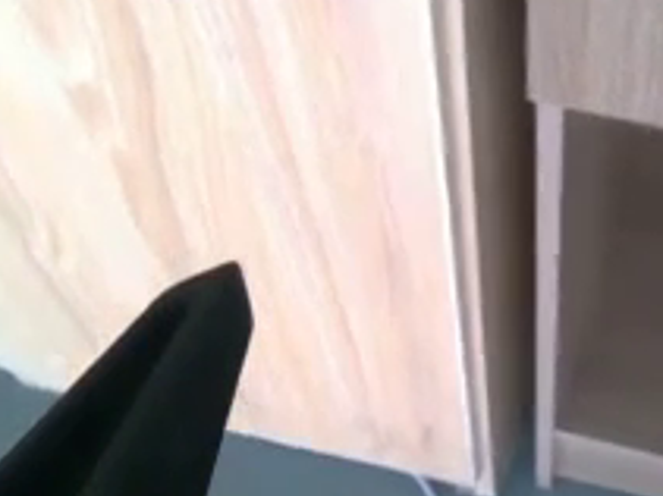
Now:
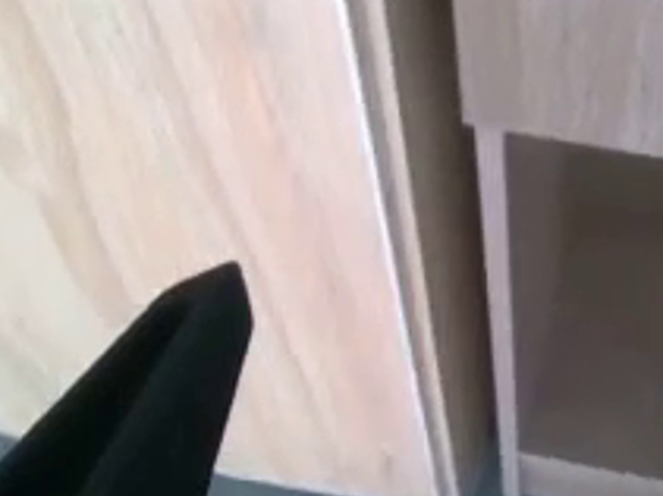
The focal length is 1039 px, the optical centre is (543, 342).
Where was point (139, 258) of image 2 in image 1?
[207, 218]
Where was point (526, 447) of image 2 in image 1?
[562, 425]
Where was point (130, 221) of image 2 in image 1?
[202, 181]
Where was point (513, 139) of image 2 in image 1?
[573, 117]
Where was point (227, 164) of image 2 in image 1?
[300, 130]
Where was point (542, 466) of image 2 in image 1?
[576, 444]
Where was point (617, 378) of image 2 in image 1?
[652, 362]
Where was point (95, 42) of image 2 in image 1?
[186, 7]
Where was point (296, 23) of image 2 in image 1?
out of view
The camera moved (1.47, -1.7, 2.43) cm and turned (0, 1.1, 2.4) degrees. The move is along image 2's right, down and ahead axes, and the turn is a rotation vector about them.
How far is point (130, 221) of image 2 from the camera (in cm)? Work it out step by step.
Match in image 1: (202, 181)
Lens distortion: small
Without the rotation = (202, 181) rotated by (0, -1.1, -2.4) degrees = (173, 195)
Disparity in x = 173 - 130 = 43 px
Pixels from centre = 173 - 543 = -370 px
Depth = (focal length * move right - pixels from centre * move ahead) / disparity = (1039 * 1.47 - (-370) * 2.43) / 43 = (1527.33 - (-899.1)) / 43 = 2426.43 / 43 = 56.4 cm
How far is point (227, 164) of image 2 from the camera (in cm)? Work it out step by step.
Match in image 1: (300, 130)
Lens distortion: small
Without the rotation = (300, 130) rotated by (0, -1.1, -2.4) degrees = (270, 140)
Disparity in x = 270 - 227 = 43 px
Pixels from centre = 270 - 543 = -273 px
Depth = (focal length * move right - pixels from centre * move ahead) / disparity = (1039 * 1.47 - (-273) * 2.43) / 43 = (1527.33 - (-663.39)) / 43 = 2190.72 / 43 = 50.9 cm
